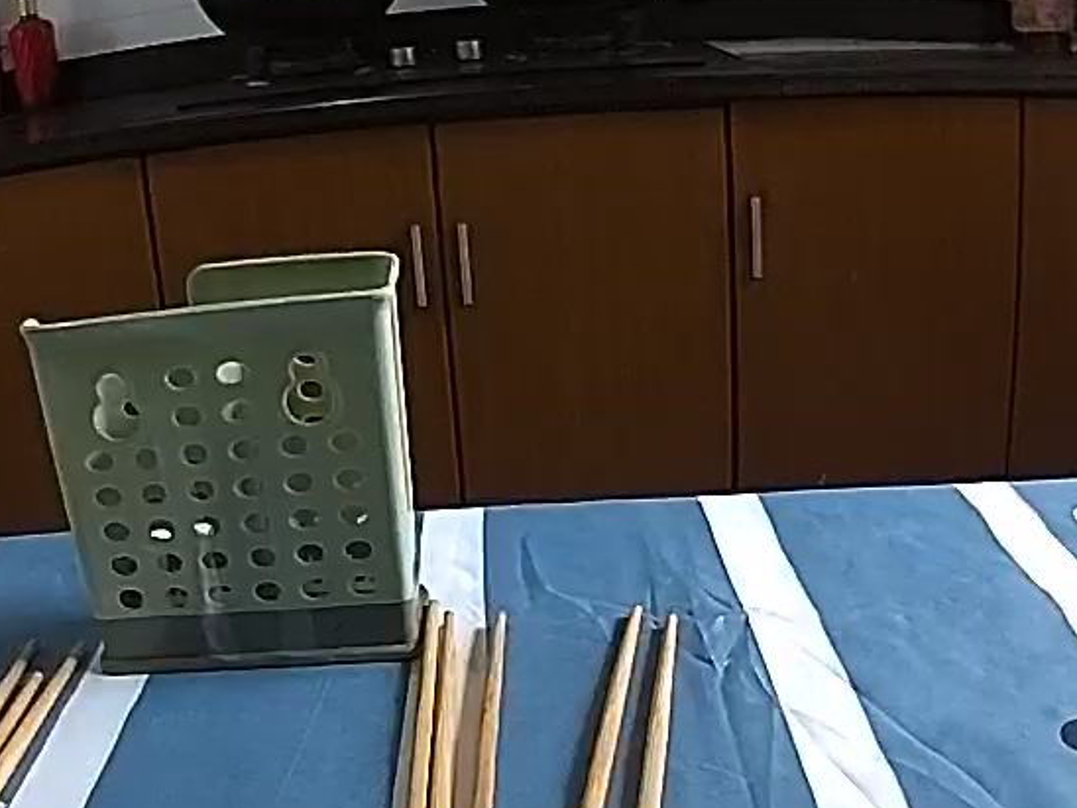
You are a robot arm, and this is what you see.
Should someone behind the camera, looking the same way, grab the pale green perforated utensil holder near 234,464 with their right or left hand to avoid reaching across their body?
left
Which way should the gripper drift, right or left, to bump into the pale green perforated utensil holder near 234,464?
left
